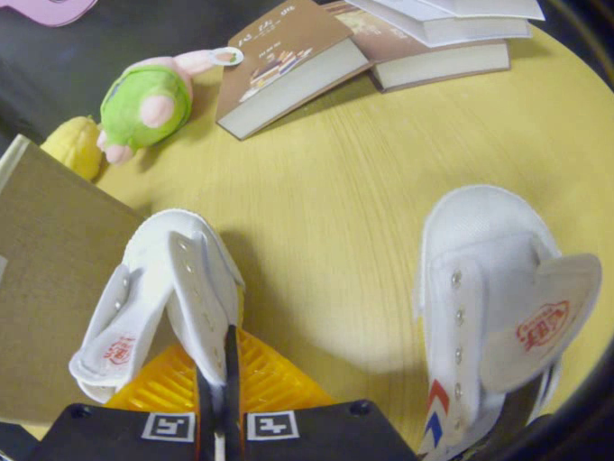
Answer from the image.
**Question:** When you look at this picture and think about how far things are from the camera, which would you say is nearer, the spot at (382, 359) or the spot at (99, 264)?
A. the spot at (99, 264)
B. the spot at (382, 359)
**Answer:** B

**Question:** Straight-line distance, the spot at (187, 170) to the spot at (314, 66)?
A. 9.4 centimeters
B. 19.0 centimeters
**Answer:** B

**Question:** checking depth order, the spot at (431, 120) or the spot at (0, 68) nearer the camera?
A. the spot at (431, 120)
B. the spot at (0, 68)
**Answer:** A

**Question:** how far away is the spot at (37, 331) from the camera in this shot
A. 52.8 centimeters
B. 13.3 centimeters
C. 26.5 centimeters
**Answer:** B

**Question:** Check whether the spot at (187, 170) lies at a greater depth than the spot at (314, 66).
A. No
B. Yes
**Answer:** B

